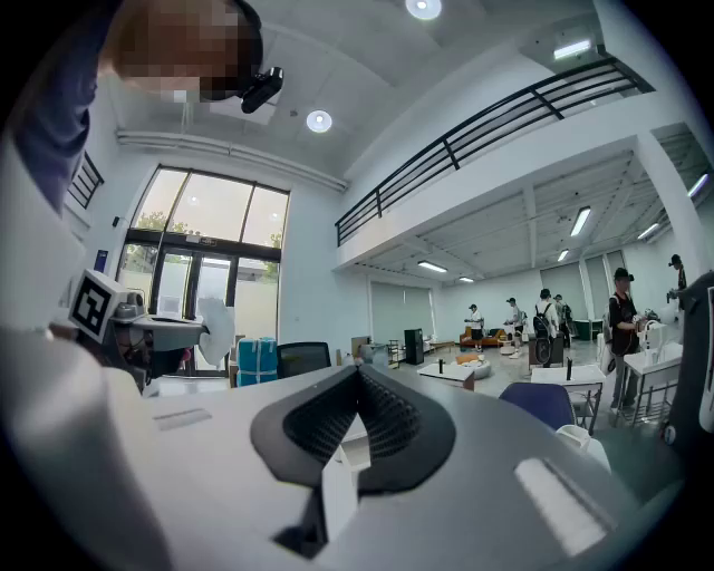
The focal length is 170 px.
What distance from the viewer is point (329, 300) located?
12.118 ft

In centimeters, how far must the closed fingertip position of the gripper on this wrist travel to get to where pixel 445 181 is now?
235.3

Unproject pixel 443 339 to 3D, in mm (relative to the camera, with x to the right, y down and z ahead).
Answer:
(3161, 2118, 5798)

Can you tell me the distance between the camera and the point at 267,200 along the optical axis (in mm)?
3579

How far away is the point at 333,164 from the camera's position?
13.308 ft

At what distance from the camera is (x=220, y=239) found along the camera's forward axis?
285.5 cm

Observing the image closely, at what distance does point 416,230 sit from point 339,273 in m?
2.192

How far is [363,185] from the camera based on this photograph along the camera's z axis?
3556 millimetres

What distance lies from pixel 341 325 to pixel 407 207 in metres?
2.747

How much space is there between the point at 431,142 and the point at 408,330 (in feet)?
14.588

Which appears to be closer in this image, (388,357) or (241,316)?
(241,316)

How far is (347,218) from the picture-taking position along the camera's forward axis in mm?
3846

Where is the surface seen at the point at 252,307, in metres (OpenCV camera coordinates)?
(-2.162, 0.481, 3.057)

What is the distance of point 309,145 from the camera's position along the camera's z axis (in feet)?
11.283

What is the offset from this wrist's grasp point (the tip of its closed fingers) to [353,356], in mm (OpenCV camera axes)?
(-142, 1620, 3572)

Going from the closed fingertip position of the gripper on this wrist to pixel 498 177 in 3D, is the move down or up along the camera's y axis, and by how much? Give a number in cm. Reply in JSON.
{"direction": "up", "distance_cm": 112.4}

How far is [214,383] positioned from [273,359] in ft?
5.487

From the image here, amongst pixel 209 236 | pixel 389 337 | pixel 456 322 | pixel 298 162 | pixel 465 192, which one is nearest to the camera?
pixel 465 192

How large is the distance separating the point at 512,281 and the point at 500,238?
284.0 centimetres

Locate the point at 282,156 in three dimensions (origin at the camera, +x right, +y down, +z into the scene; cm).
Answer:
(-184.3, -304.9, 327.2)

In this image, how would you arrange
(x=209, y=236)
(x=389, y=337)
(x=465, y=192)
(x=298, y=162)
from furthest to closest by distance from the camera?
(x=389, y=337)
(x=298, y=162)
(x=209, y=236)
(x=465, y=192)

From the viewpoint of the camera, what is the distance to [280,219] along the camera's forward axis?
3.683 meters

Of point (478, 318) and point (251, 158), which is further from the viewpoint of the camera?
point (478, 318)

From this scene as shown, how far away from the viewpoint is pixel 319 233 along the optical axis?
12.653 feet

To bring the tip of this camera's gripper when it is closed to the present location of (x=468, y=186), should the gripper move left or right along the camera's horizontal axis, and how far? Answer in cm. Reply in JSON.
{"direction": "right", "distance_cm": 121.3}

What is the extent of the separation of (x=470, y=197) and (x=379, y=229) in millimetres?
1471

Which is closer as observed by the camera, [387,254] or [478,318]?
[387,254]
